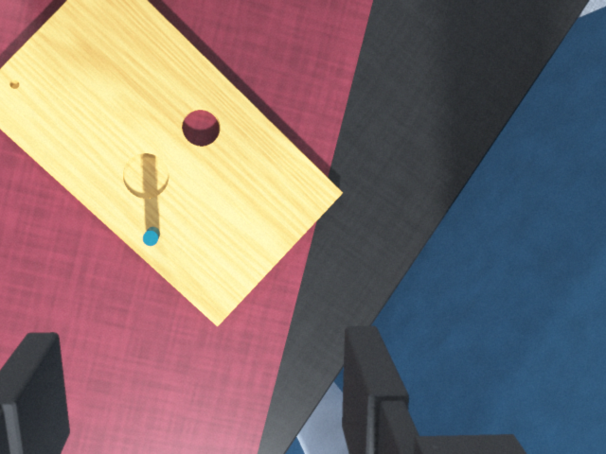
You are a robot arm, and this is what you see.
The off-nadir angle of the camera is 12 deg.
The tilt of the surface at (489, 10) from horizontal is 0 deg.
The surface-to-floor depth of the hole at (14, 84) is 0.3 cm.
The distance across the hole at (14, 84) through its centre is 0.6 cm.
